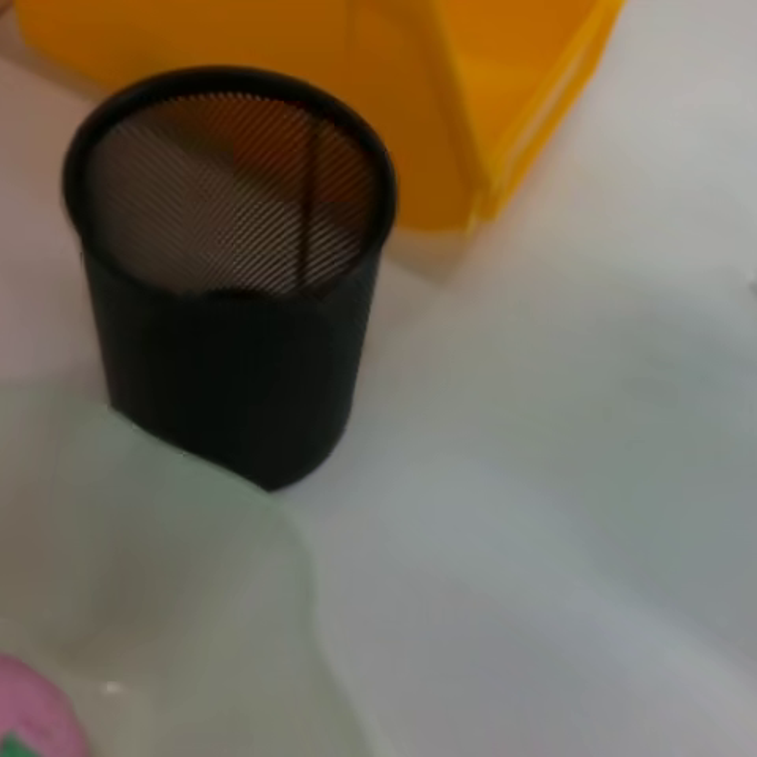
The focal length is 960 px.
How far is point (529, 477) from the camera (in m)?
0.333
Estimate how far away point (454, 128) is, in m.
0.307
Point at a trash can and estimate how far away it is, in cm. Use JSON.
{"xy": [231, 193], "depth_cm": 29.8}
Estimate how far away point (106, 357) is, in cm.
27.6
